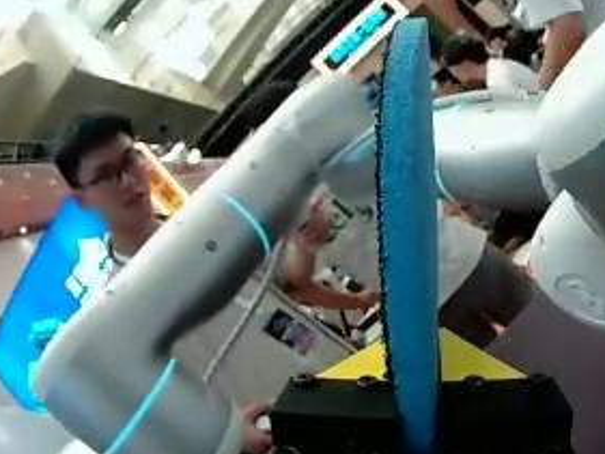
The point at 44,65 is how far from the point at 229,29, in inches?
133.4 in

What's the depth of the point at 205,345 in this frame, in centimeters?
89.4 cm

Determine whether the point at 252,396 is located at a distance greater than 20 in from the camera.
yes

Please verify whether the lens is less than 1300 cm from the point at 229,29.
yes

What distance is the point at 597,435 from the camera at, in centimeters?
46.0 cm

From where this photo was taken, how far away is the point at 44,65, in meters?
4.638 m

